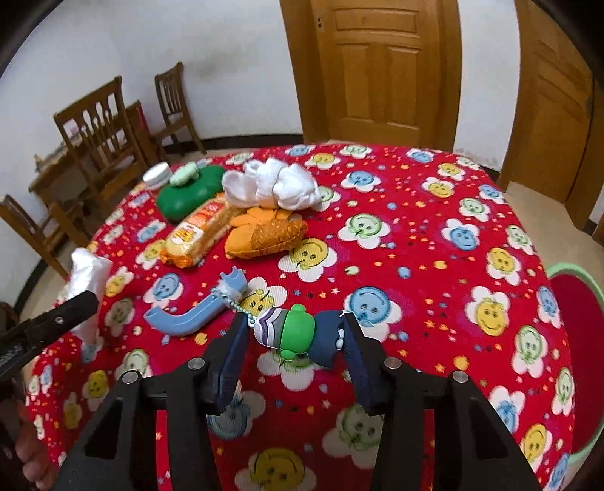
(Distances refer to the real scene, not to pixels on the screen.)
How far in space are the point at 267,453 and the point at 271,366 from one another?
0.051 metres

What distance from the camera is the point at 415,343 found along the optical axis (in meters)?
0.116

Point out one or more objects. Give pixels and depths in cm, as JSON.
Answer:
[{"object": "red smiley-flower cloth", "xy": [434, 233], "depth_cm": 16.6}, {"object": "green flower-shaped box", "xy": [189, 196], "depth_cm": 22.5}, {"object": "white-lidded jar", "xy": [157, 176], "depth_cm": 24.7}, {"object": "snack packet", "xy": [196, 233], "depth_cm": 18.1}]

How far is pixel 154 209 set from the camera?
265 millimetres

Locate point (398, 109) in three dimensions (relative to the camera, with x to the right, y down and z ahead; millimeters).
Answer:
(656, -962, 1177)

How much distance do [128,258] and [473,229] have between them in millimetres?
345

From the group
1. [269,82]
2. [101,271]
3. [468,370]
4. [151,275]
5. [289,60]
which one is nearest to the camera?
[468,370]

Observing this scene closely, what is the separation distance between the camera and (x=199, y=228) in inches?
7.22

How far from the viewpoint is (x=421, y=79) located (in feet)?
3.084

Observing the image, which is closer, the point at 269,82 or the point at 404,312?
the point at 404,312

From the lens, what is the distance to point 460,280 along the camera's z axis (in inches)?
5.28

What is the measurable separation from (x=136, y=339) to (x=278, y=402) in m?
0.122

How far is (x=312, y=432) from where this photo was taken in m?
0.094

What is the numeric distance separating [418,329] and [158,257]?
227 mm

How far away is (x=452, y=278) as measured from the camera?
0.137 m

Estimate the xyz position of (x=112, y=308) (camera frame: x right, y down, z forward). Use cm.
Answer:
(-17.3, 4.7, 16.5)

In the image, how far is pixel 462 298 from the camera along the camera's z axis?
0.126 m

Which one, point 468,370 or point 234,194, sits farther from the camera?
point 234,194
